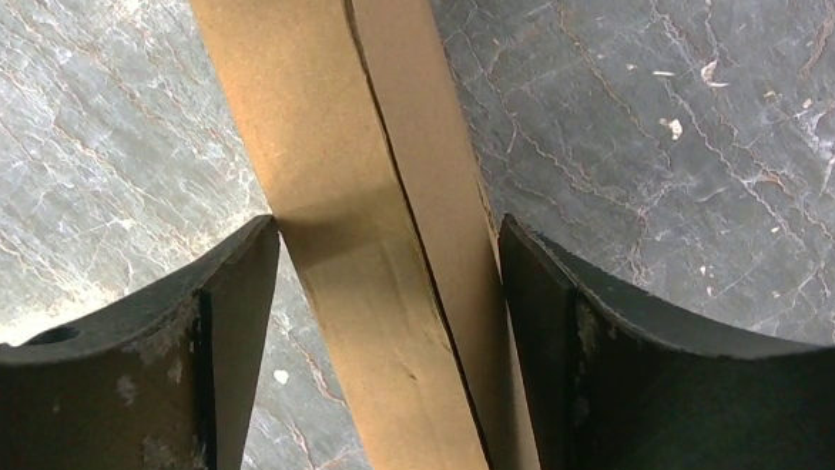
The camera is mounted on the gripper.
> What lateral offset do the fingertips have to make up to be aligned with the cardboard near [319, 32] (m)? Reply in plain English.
I need to move sideways to line up with the cardboard near [319, 32], and the move is 0.014 metres to the left.
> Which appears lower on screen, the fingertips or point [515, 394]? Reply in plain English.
Point [515, 394] is lower in the image.
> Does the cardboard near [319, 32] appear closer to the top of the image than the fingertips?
Yes.
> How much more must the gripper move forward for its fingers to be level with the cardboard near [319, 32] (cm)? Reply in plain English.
Counting only the direction the gripper points, the cardboard near [319, 32] is ahead of the jaw tips by 1.7 centimetres.
